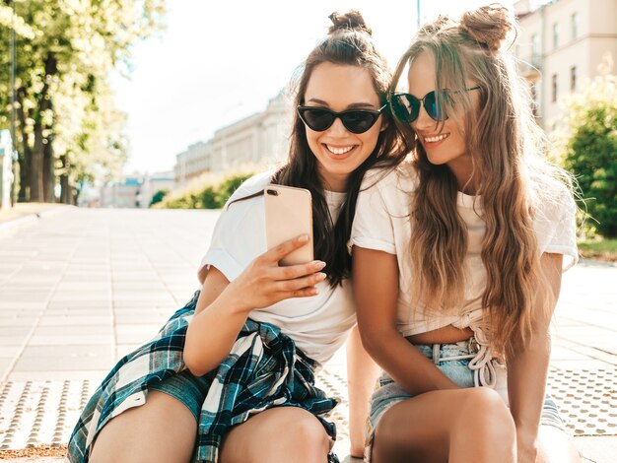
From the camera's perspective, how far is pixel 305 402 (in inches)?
95.0

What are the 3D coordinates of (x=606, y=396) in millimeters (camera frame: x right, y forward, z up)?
(1478, 3957, -818)

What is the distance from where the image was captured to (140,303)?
7.02m

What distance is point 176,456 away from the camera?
2.20 meters

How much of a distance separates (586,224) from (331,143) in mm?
13093

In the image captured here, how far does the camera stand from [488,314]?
2.55m

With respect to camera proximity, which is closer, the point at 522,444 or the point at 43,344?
the point at 522,444

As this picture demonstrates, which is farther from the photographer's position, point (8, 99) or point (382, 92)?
point (8, 99)

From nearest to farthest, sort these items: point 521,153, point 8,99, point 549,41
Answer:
point 521,153, point 8,99, point 549,41

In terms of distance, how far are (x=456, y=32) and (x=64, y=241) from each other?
13130 millimetres

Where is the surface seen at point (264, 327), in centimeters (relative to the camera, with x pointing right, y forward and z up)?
(-13, 245, -30)

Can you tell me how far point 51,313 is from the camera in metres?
6.43

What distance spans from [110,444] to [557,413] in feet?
4.77

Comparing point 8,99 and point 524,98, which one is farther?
point 8,99

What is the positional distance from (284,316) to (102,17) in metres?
24.4

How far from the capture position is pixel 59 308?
6.67 meters

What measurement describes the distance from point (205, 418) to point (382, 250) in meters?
0.74

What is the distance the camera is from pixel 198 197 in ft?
155

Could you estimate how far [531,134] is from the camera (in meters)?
2.71

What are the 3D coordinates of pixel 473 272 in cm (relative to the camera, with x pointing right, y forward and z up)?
(54, 259, -13)

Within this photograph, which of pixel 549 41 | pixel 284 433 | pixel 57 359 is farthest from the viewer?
pixel 549 41

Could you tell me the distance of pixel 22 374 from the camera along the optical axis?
4.36 m

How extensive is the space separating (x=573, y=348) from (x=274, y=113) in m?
68.8
